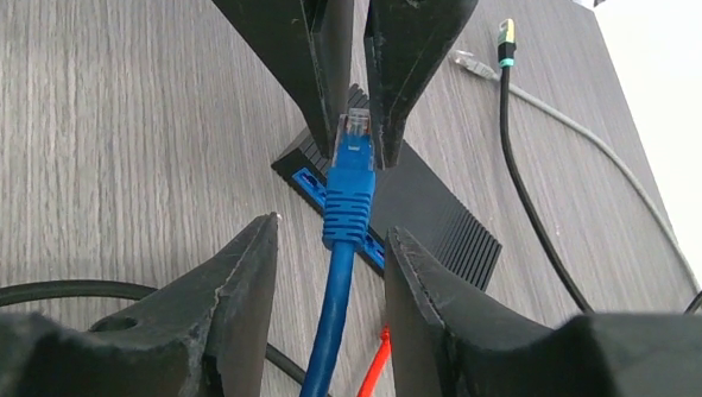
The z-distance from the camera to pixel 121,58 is 24.2 centimeters.
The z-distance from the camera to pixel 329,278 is 13.5 centimeters.
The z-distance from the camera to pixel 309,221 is 27.9 centimeters.
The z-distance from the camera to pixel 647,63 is 59.9 centimeters.
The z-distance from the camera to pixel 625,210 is 50.9 centimeters.
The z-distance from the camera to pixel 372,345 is 27.8 centimeters.
